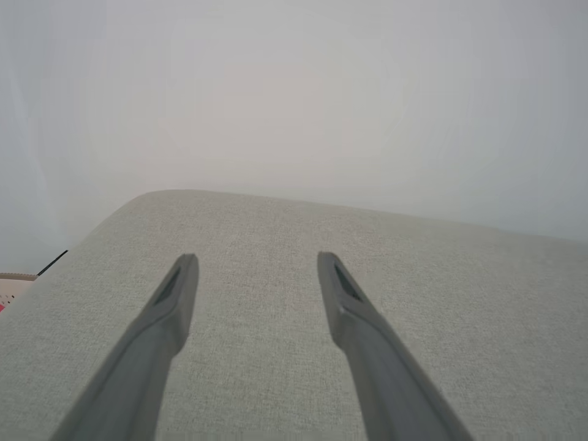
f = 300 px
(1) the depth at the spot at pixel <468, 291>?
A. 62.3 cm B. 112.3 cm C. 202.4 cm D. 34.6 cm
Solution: D
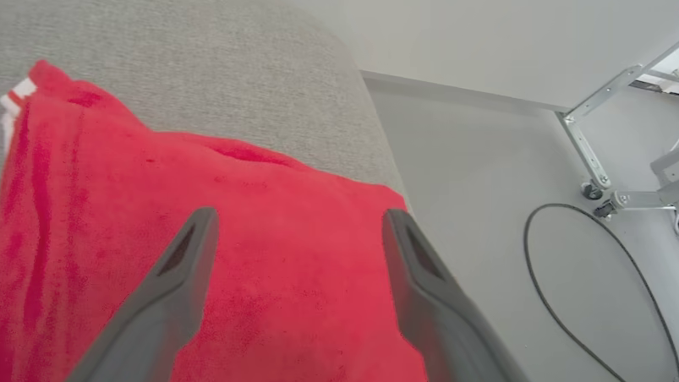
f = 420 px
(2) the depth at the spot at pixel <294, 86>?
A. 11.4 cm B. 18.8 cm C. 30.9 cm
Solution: C
